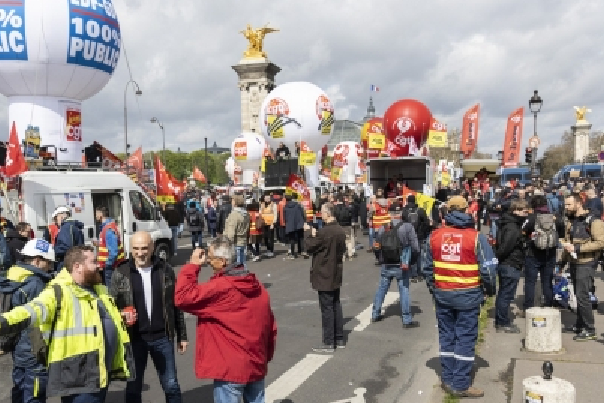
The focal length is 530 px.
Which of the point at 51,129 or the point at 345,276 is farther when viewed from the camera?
the point at 51,129

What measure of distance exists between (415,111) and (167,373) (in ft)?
64.5

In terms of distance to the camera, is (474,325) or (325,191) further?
(325,191)

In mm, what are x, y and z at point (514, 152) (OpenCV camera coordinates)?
(6704, -1527, 17291)

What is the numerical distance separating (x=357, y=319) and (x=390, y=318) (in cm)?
53

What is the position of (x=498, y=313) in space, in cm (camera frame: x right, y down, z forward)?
(267, 154, 729)

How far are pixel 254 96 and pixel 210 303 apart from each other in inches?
2028

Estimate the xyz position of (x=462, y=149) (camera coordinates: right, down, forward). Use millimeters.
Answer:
(6000, -1931, 20471)

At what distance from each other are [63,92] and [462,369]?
49.9ft

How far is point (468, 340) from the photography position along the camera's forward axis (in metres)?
5.06

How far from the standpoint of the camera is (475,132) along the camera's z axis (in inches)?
796

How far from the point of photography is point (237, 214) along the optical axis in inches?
462

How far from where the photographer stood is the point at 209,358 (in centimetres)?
340

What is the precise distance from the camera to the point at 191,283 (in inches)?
135

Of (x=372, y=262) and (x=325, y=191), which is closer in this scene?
(x=372, y=262)

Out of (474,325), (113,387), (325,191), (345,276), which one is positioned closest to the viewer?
(113,387)

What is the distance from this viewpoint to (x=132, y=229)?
1206 cm

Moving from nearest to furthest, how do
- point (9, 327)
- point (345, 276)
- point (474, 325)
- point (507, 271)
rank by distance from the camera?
point (9, 327), point (474, 325), point (507, 271), point (345, 276)

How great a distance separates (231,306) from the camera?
339 cm

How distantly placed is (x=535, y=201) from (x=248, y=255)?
30.5 feet

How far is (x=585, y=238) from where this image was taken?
6.87m

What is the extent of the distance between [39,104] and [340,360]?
45.4 feet

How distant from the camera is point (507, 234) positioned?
732cm
